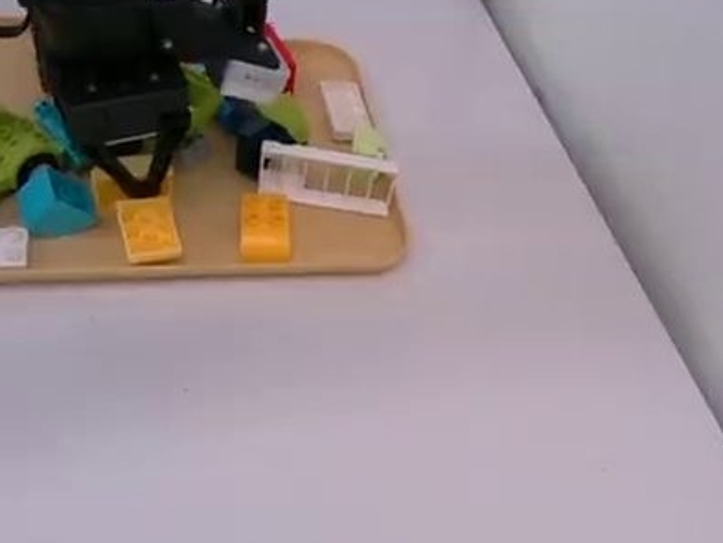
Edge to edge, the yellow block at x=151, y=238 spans 3 centimeters.
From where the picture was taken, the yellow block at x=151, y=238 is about 45 centimeters away.
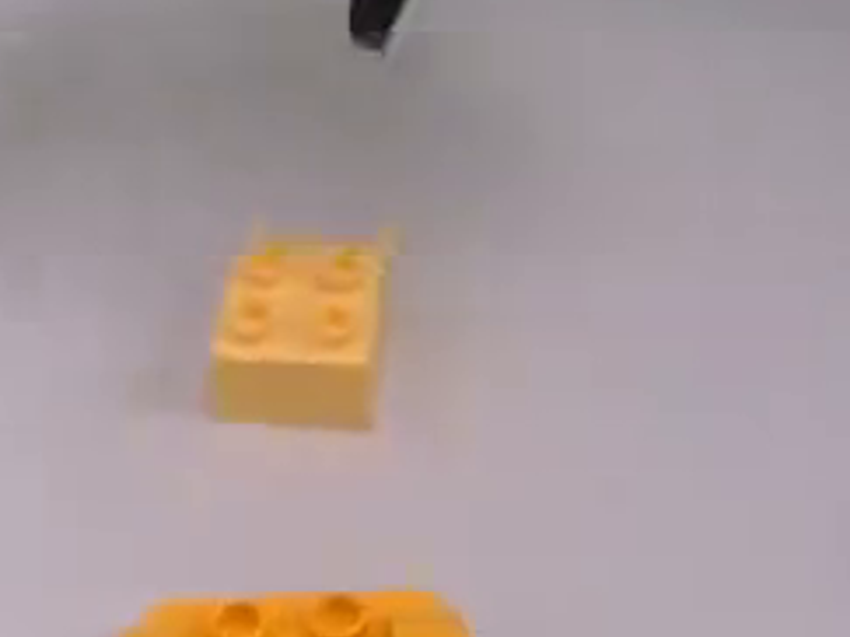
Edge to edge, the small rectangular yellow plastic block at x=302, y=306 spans 3 centimeters.
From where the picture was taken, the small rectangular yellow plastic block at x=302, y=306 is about 28 centimeters away.
